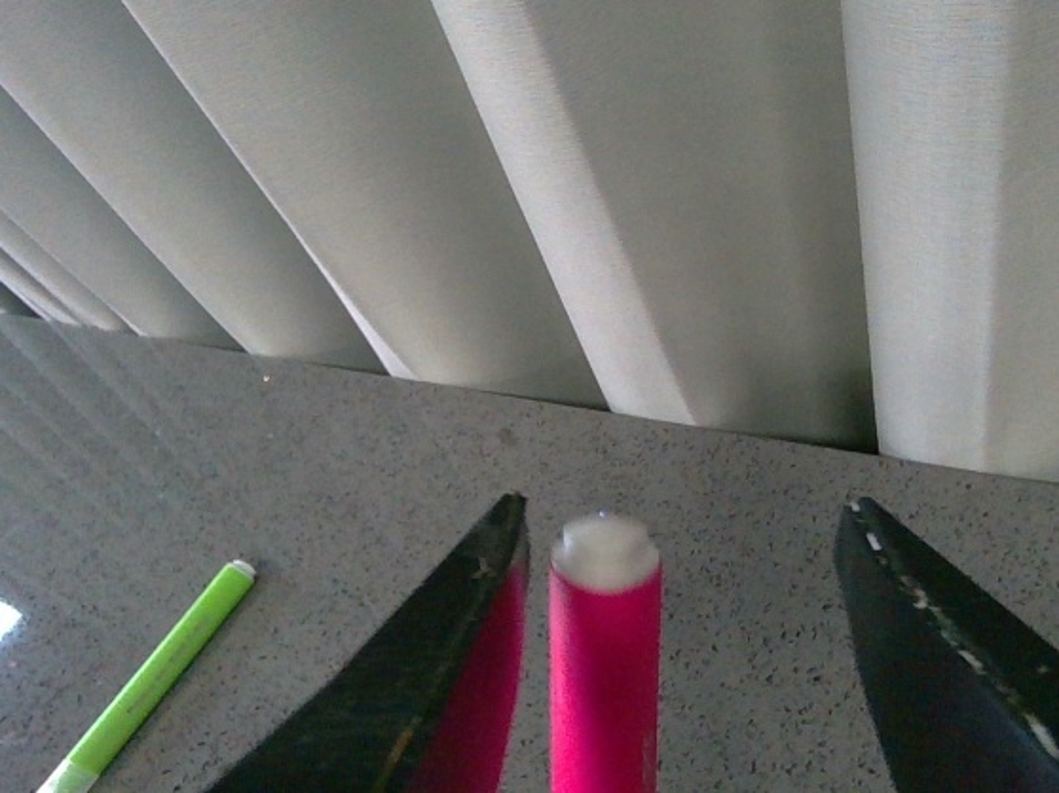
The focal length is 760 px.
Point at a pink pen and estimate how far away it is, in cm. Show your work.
Position in the image: (604, 583)
Edges: (551, 653), (657, 653)
Size in the image = 657 - 551 = 106 px
Physical size ≈ 1.4 cm
Depth = focal length * physical size / size in the image = 760 * 1.4 / 106 = 10.0 cm
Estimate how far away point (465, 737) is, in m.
0.073
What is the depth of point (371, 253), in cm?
38.9
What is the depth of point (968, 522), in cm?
28.2
